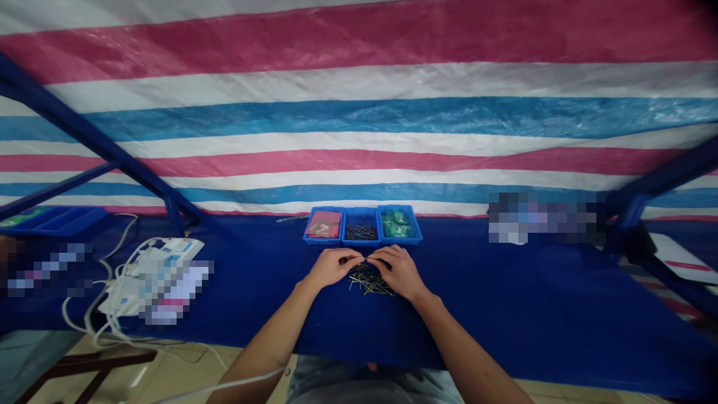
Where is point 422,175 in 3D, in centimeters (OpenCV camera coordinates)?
(16.2, -9.2, 50.3)

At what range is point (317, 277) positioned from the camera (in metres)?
0.373

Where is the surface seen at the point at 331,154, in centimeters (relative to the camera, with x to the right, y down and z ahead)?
(-7.0, -15.4, 44.6)

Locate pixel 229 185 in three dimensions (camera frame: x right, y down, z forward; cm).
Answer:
(-35.2, -5.9, 46.3)

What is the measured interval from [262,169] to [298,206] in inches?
6.81

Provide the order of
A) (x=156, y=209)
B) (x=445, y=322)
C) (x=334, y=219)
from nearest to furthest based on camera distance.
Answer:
(x=445, y=322)
(x=334, y=219)
(x=156, y=209)

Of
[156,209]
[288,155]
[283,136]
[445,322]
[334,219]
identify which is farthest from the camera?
[156,209]

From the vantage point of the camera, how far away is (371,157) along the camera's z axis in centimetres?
45.1

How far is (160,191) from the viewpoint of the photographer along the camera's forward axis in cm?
46.0

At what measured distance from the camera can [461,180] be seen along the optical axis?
510mm

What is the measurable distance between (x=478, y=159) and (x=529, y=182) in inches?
6.91

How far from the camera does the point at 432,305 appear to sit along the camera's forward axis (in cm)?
34.8

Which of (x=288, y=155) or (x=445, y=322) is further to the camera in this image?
(x=288, y=155)

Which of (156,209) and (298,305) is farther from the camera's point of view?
(156,209)

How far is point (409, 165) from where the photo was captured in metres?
0.463

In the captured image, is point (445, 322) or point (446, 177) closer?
point (445, 322)

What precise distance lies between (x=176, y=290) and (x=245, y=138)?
0.480 m

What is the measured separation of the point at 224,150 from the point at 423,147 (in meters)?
0.452

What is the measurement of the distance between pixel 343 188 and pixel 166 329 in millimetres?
585

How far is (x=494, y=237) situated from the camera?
467 millimetres

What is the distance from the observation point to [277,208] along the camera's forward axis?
1.813 ft

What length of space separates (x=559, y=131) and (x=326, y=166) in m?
0.447

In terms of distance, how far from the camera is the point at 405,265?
1.213ft
